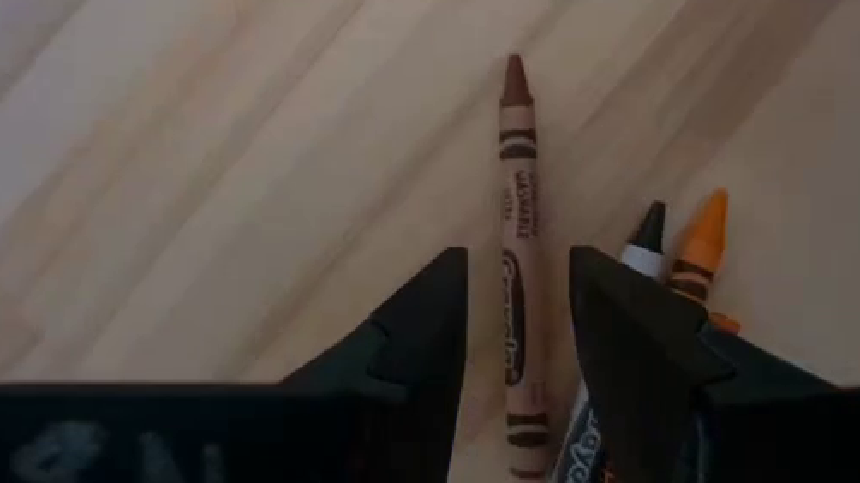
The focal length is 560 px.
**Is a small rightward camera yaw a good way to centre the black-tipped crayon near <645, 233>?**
yes

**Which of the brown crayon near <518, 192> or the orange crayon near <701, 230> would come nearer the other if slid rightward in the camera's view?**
the brown crayon

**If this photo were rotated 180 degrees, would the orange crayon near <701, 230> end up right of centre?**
no

